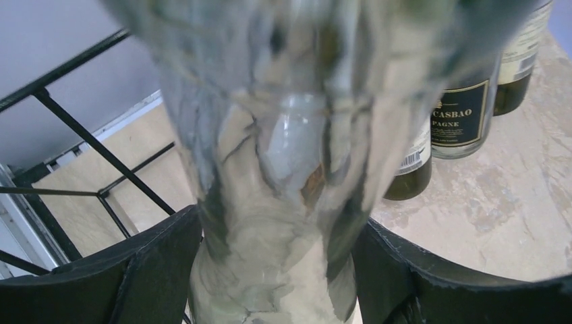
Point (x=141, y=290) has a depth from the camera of 8.5cm.
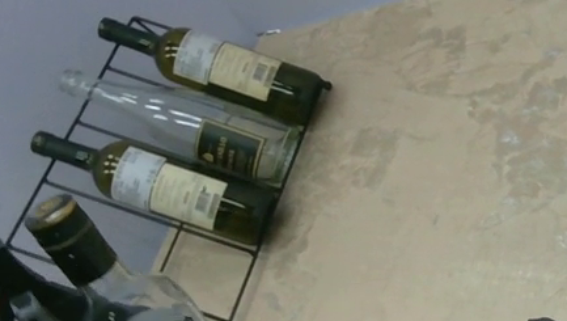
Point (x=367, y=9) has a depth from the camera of 83.3cm.
